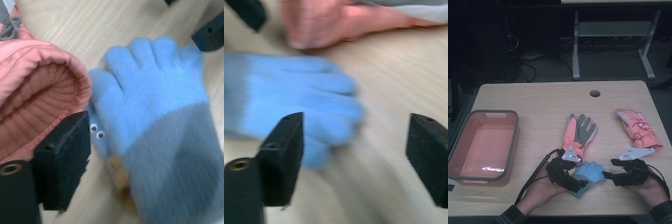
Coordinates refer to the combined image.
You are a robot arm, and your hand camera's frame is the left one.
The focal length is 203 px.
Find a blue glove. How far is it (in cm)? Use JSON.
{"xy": [162, 126], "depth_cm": 12.0}
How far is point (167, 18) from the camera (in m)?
0.194
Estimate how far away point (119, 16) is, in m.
0.186
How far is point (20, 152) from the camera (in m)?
0.115
